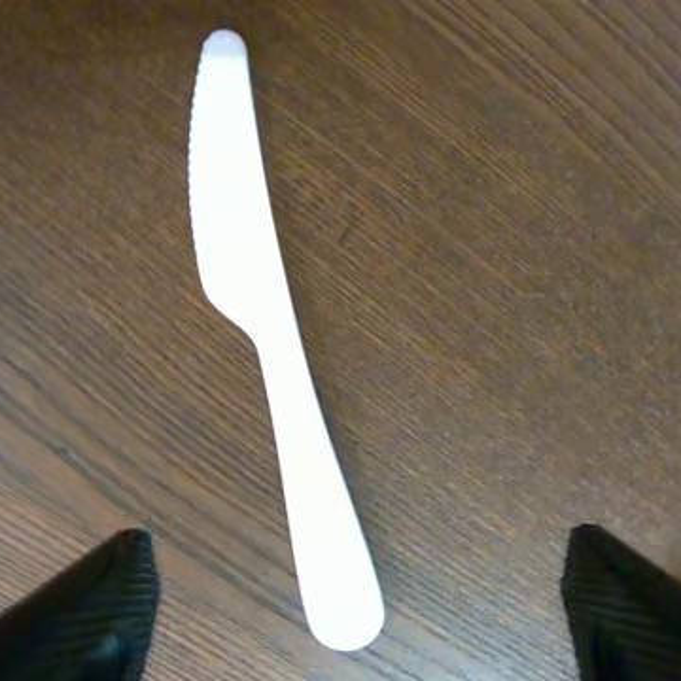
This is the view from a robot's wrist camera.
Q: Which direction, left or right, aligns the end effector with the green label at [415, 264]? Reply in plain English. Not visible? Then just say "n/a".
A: n/a
